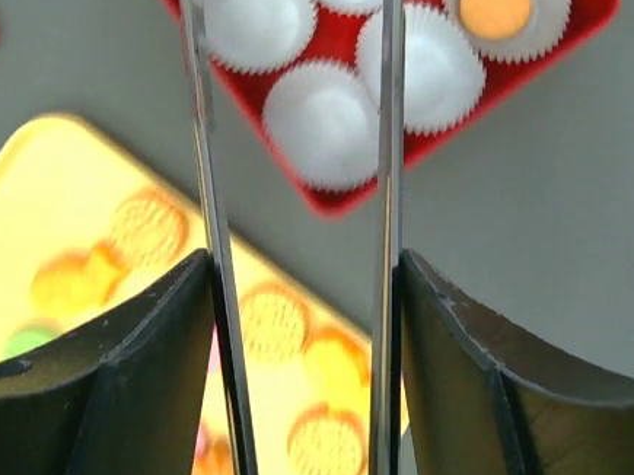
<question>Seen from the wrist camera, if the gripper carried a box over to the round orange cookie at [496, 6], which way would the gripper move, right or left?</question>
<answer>right</answer>
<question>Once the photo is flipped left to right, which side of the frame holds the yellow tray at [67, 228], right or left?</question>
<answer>right</answer>
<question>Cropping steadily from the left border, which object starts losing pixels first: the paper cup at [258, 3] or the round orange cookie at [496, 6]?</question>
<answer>the paper cup</answer>
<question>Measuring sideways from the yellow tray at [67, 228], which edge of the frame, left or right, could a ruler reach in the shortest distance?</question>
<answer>left</answer>
